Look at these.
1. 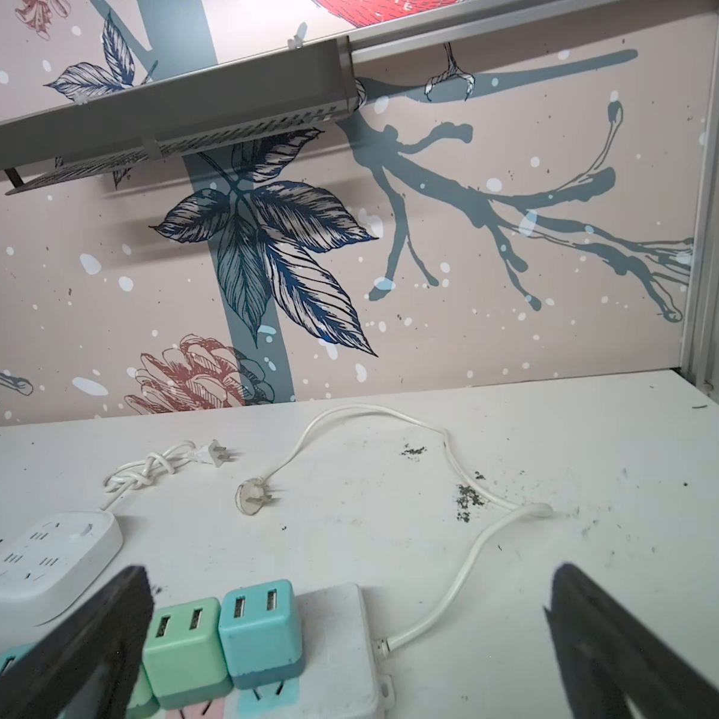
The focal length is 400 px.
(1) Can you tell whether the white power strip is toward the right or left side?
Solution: Left.
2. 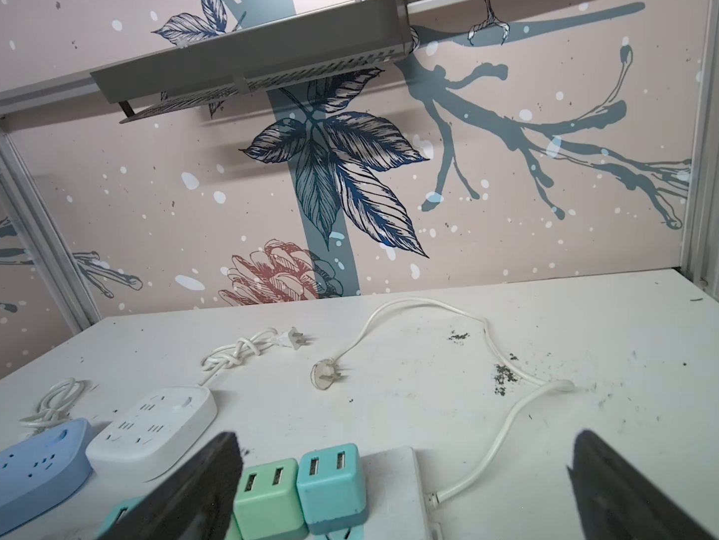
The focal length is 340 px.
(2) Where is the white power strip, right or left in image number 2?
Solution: Left.
